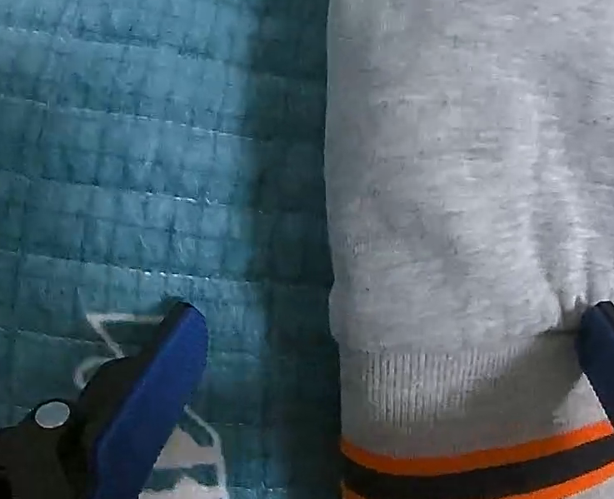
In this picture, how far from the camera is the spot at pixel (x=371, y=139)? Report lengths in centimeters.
10.4 centimeters
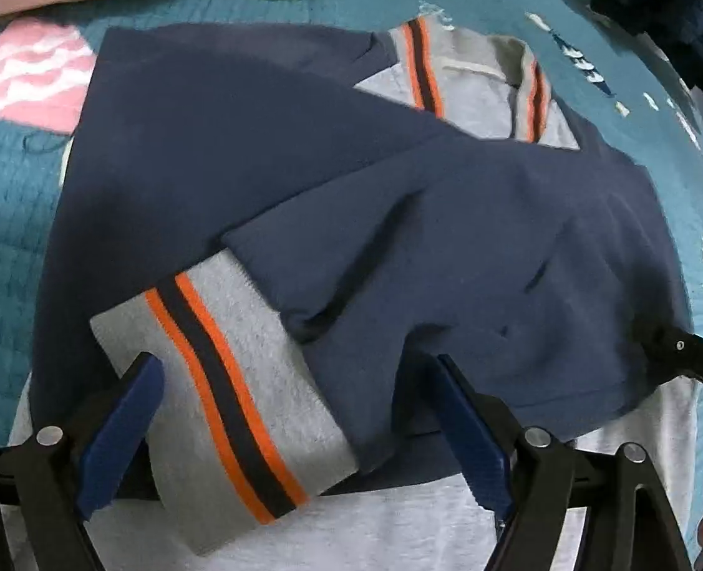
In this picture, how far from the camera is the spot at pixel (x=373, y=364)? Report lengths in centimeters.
12.0 centimeters
